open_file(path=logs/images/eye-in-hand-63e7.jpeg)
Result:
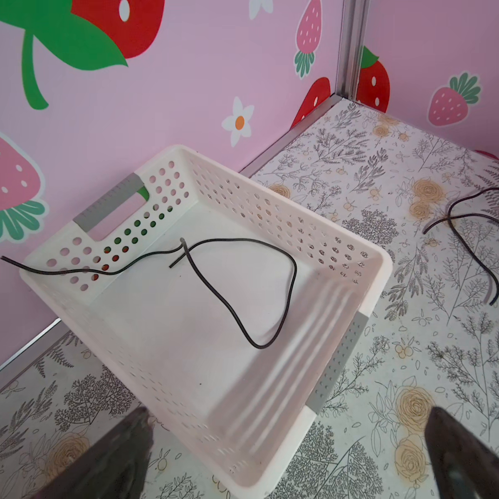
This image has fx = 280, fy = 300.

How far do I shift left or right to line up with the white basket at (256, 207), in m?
0.036 to the left
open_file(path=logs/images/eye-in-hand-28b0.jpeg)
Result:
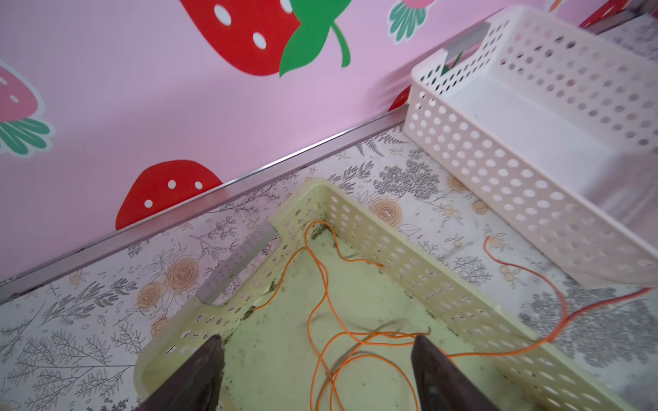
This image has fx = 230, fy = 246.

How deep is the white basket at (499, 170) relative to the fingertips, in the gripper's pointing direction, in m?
0.169
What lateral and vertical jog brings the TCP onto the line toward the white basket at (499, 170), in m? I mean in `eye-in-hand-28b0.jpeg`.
0.190 to the right, 0.020 up
